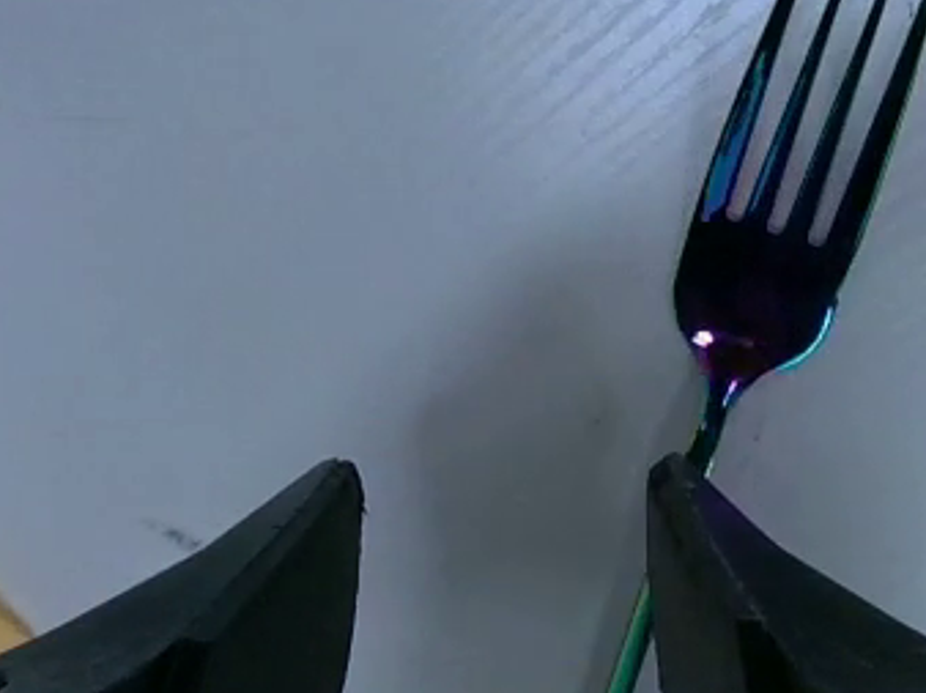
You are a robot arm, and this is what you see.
how much do we shift the wrist sideways to center the fingers on the fork near (809, 198)
(Unit: centimetres) Format: JSON Positive means right. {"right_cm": 4.4}
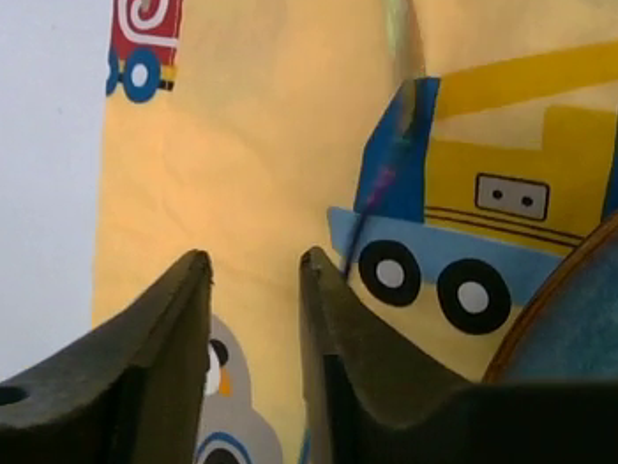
how much do we shift the wrist sideways to center the fingers on the thin iridescent utensil near (396, 13)
(Unit: centimetres) Format: JSON Use signs: + is right. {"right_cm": 3.5}
